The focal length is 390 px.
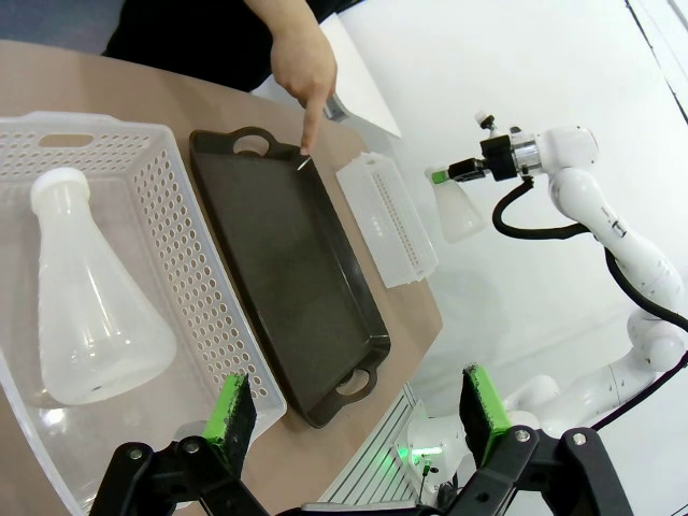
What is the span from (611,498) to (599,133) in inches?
64.44

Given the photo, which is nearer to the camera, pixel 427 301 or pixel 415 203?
pixel 427 301

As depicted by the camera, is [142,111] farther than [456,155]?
No

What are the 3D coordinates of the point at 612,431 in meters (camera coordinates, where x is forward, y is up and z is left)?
(1.436, -0.811, -1.297)

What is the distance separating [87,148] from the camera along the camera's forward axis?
274 mm

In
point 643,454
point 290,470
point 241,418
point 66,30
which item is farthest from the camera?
point 643,454

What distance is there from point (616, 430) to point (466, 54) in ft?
6.05

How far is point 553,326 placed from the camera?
1.61 metres

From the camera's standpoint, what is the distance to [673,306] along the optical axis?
56.8 centimetres

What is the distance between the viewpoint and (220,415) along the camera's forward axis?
105 mm

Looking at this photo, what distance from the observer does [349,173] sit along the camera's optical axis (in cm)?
77.0

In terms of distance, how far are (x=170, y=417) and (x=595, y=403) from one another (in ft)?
2.70

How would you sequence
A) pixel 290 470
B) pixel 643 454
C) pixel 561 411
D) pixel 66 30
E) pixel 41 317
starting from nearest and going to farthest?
pixel 41 317 → pixel 290 470 → pixel 561 411 → pixel 66 30 → pixel 643 454

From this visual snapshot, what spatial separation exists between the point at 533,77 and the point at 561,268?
32.28 inches

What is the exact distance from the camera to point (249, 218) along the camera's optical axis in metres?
0.51

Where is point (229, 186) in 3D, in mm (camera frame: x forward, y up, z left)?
(492, 102, 150)

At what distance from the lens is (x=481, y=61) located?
4.416 ft

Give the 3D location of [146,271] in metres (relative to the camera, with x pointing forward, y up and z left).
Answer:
(0.343, -0.008, 0.190)

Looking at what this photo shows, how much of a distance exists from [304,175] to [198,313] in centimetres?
37.2

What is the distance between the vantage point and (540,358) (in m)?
1.67

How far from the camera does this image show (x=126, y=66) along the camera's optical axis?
0.40 meters

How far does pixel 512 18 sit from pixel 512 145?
100.7 cm

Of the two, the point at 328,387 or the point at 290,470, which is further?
the point at 328,387
